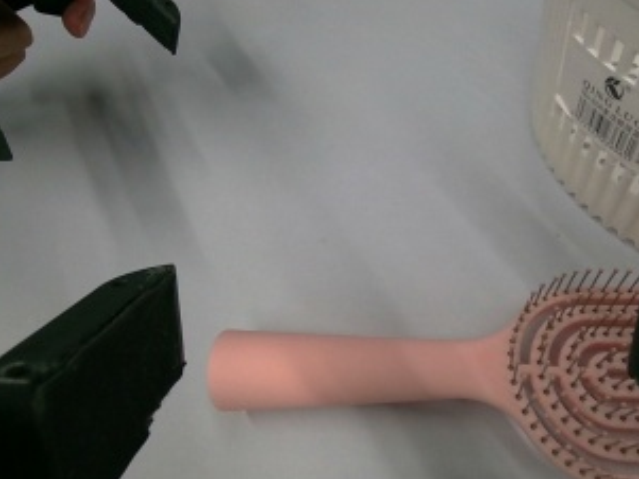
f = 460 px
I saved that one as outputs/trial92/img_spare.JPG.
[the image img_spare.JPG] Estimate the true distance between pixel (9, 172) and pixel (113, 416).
Best guess: 294 millimetres.

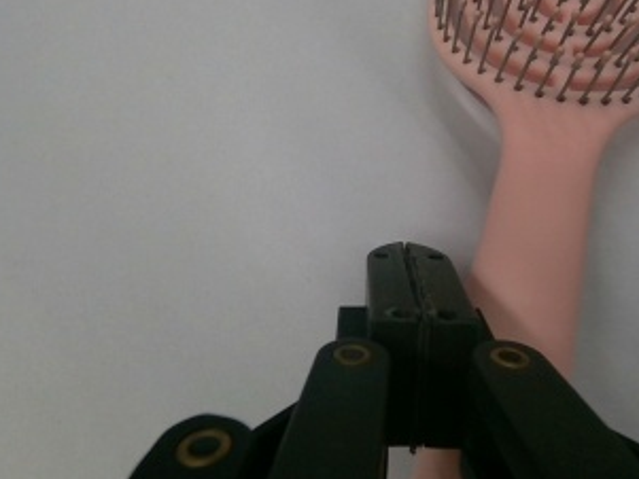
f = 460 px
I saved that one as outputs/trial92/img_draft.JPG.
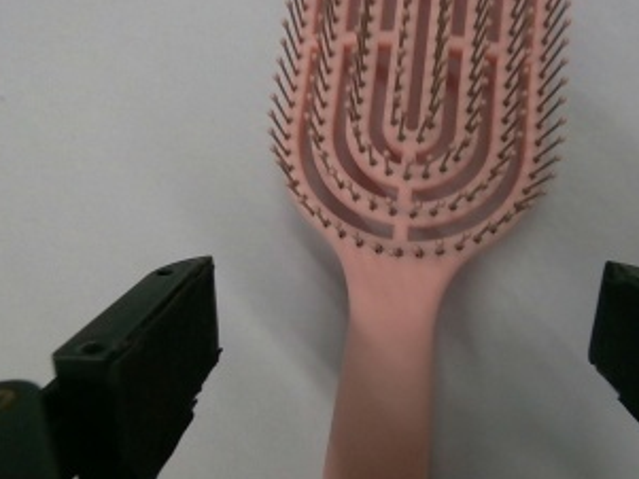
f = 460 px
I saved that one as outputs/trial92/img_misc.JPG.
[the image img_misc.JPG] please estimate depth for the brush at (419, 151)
That's 113 millimetres.

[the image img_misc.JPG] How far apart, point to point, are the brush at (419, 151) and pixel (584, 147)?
It's about 50 millimetres.

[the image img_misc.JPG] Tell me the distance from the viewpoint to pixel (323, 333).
Pixel (323, 333) sits about 129 millimetres away.

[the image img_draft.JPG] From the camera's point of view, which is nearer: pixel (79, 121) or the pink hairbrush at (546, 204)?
The pink hairbrush at (546, 204) sits closer.

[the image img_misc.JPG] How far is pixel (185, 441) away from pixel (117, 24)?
~127 millimetres

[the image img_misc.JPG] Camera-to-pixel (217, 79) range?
It's 142 millimetres away.

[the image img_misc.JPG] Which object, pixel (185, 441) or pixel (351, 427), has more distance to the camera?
Pixel (185, 441) sits farther back.

